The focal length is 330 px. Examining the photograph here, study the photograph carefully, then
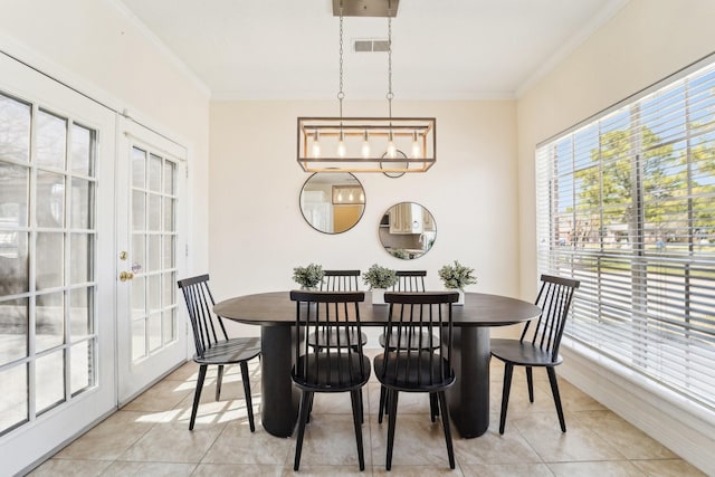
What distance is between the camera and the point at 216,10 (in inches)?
93.8

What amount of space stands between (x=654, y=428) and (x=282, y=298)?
251cm

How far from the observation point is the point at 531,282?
11.4 feet

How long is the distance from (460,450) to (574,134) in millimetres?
2626

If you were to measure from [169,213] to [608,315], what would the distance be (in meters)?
3.70

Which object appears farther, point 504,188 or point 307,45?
point 504,188

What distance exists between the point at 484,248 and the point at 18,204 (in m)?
3.74

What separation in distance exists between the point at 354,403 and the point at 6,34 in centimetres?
252

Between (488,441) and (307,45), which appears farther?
(307,45)

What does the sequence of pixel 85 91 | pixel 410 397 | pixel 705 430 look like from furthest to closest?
pixel 410 397, pixel 85 91, pixel 705 430

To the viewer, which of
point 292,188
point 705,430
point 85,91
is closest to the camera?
point 705,430

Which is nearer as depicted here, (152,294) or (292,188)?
(152,294)

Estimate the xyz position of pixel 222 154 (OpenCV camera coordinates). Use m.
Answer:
(-1.49, -0.93, 3.70)

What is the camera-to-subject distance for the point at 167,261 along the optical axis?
9.86 feet

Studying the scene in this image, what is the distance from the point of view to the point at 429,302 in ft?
5.45

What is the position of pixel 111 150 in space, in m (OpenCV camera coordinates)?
(-1.70, -0.61, 2.30)

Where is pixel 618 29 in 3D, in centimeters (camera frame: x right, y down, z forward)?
(179, -143, 229)

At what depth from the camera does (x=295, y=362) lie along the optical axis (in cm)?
200

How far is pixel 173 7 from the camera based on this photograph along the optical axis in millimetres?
2352

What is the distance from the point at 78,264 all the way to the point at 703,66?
12.3 feet

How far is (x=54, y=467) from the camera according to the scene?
178 centimetres

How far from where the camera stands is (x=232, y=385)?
9.10 feet

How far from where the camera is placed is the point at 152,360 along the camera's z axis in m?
2.74
